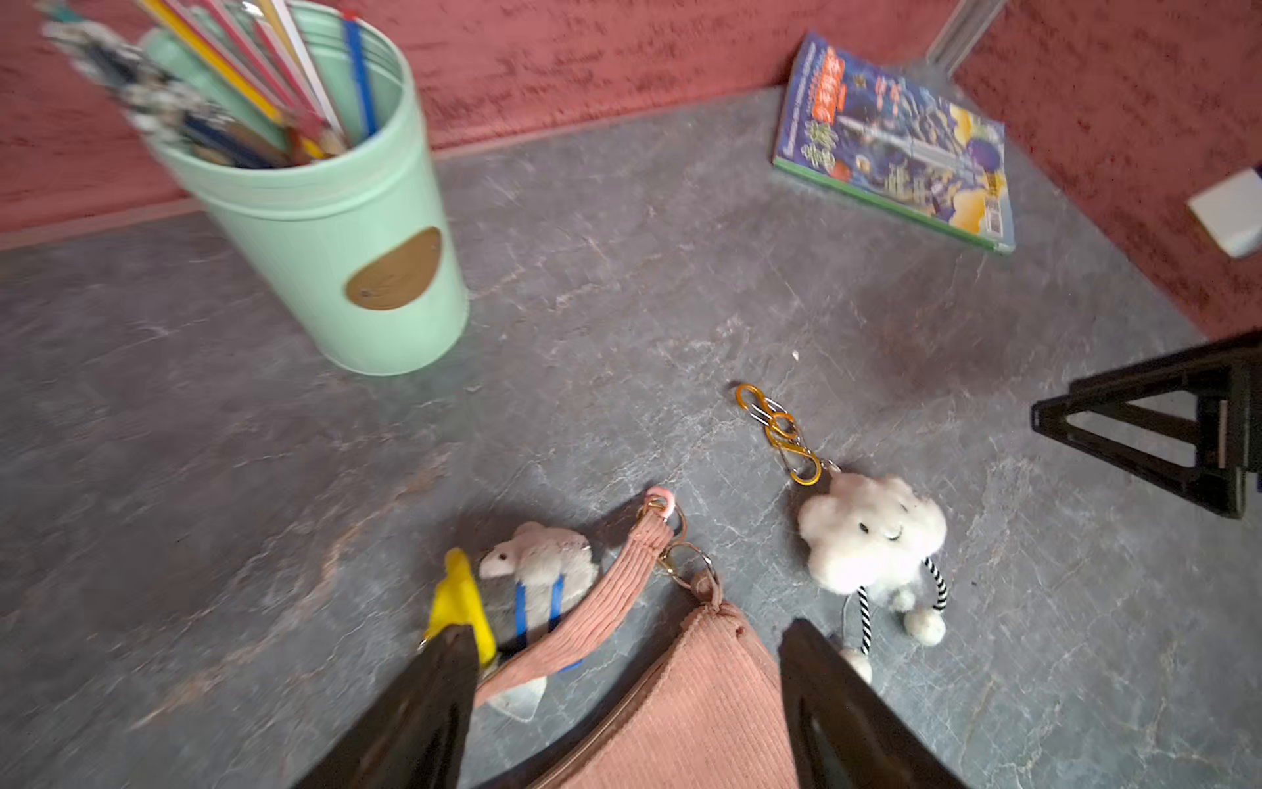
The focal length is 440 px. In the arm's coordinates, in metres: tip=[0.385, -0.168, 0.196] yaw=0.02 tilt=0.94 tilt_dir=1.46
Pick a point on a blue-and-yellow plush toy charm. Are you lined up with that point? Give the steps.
Blue-and-yellow plush toy charm: pixel (520, 588)
Spot straight below the gripper: (580, 634)
Offset right in the picture ≈ -0.031 m
Offset up in the picture ≈ 0.019 m
Picture right, in the arm's axes = (cos(yaw), sin(yaw)) = (cos(0.02), sin(0.02)) = (1.000, 0.020)
Picture up, in the arm's axes = (-sin(yaw), cos(yaw)) = (-0.020, 1.000)
Move = offset right × picture right + offset up × picture up = -0.031 × (1.000, 0.020) + 0.019 × (-0.020, 1.000) = (-0.031, 0.018) m
Goal = tip + move = (0.385, -0.168) + (-0.031, 0.018) = (0.354, -0.150) m
Distance to move = √((-0.031)² + 0.018²) = 0.036 m
Lined up (within 0.02 m)? 0.036 ≥ 0.02, so no
